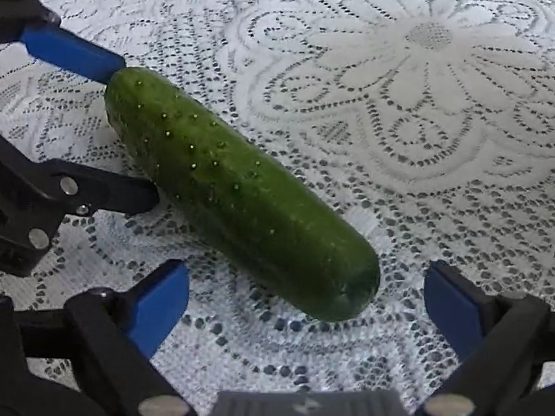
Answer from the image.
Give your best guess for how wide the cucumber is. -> Somewhere near 3.6 centimetres.
